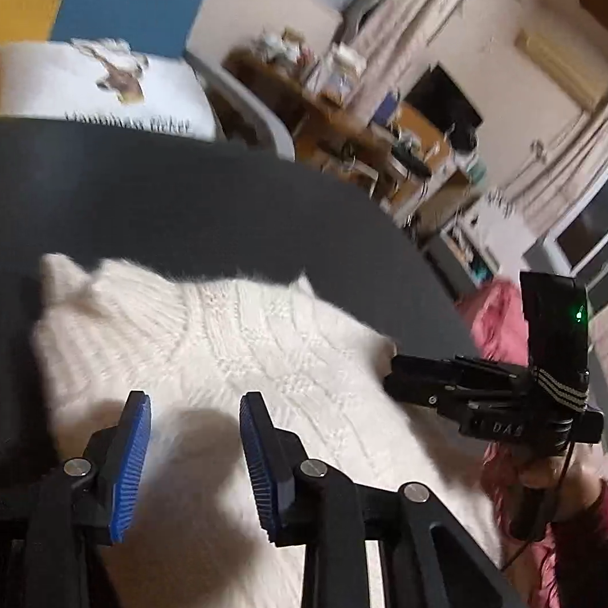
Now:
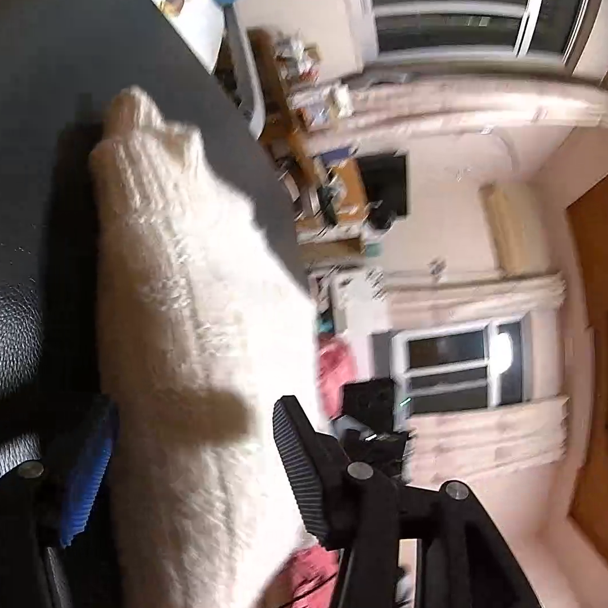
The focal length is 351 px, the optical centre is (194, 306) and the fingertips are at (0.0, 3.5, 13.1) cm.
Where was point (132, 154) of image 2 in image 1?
[51, 339]
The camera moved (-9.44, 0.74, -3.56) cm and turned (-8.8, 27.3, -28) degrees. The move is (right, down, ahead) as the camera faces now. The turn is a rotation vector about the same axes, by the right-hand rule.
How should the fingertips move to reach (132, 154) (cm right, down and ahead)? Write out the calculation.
Match in image 1: (51, 339)
Lens distortion: noticeable, but triangulation still works here
With the camera's turn undone = (51, 339) rotated by (8.8, -27.3, 28) degrees = (-195, 133)
Disparity in x = -195 - 132 = -327 px
Pixels from centre = -195 - 194 = -389 px
Depth = (focal length × move right - pixels from centre × move ahead) / disparity = (351 × (-9.44) - (-389) × (-3.56)) / (-327) = (-3313.44 - 1384.84) / (-327) = -4698.28 / (-327) = 14.4 cm
Right of the camera ≈ -2.7 cm
Down from the camera ≈ -6.7 cm
From the fingertips = (right, down, depth) - fingertips = (-2.7, -6.7, 14.4) - (0.0, 3.5, 13.1) = (-2.7, -10.2, 1.3) cm
Between the fingers? no
